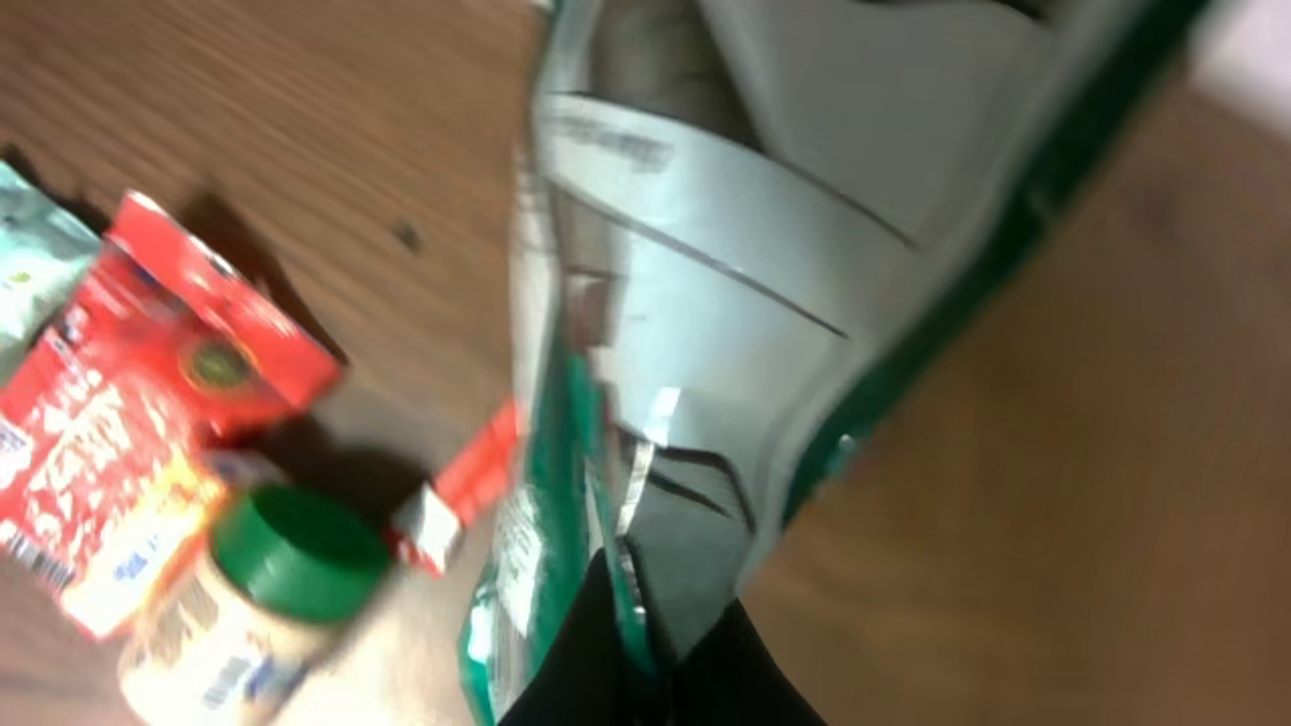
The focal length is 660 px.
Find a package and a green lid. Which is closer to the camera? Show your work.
Package: at (172, 364), depth ≈ 27.5 cm
Green lid: at (297, 551), depth ≈ 24.6 cm
Compare the depths: 24.6 < 27.5
Closer to the camera: green lid
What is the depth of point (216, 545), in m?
0.250
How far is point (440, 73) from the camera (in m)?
0.323
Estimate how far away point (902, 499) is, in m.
0.322
